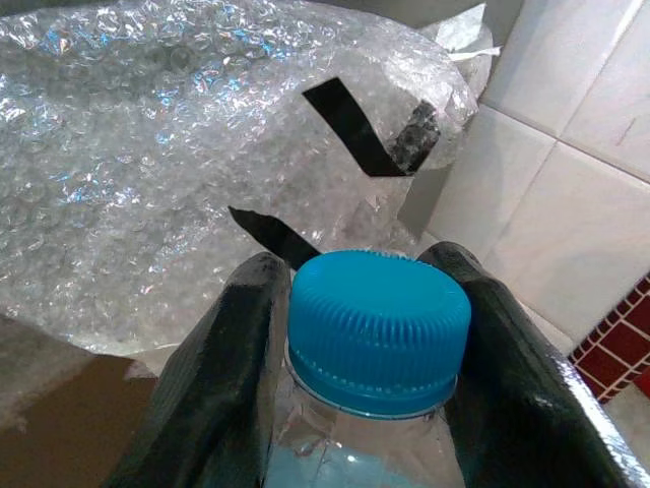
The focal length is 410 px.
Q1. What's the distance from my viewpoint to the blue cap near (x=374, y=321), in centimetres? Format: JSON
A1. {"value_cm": 6.3}

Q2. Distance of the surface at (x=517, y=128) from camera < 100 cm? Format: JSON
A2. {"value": true}

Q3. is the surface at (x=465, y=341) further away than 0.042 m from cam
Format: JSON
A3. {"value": true}

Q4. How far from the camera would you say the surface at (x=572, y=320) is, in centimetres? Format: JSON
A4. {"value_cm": 57.6}

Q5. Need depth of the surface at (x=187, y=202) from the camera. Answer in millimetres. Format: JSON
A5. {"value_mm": 168}

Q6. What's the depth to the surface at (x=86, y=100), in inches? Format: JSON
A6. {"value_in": 6.1}

